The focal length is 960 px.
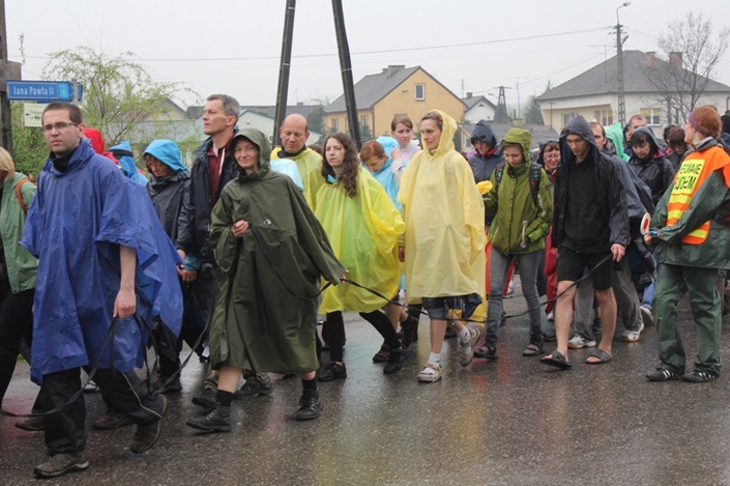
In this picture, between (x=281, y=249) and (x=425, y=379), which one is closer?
(x=281, y=249)

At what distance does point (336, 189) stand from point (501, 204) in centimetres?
156

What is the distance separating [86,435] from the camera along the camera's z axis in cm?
589

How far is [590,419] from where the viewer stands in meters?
6.04

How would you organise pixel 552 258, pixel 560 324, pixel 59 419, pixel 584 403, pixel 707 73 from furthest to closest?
1. pixel 707 73
2. pixel 552 258
3. pixel 560 324
4. pixel 584 403
5. pixel 59 419

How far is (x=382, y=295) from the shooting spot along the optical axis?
747 cm

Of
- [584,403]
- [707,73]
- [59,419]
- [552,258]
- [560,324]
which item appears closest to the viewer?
[59,419]

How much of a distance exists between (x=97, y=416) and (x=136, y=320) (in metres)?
1.43

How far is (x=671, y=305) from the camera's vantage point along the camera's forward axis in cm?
693

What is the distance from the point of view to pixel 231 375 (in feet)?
19.4

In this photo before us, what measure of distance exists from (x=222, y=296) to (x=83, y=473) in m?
1.34

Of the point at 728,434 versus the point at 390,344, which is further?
the point at 390,344

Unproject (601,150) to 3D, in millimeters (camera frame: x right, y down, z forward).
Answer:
(1954, -763, 7938)

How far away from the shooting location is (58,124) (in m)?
5.32

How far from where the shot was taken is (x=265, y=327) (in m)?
5.99

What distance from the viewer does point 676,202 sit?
6.92 metres

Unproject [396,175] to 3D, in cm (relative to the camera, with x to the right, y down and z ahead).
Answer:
(30, -66, 939)

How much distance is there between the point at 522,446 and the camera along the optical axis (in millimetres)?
5508

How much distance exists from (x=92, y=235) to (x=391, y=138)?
18.6 feet

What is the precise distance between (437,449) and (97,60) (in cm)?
2208

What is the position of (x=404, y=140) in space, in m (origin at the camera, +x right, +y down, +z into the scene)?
(0.43, -1.11, 10.43)

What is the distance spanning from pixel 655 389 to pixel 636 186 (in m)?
2.21

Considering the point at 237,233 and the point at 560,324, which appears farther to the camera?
the point at 560,324
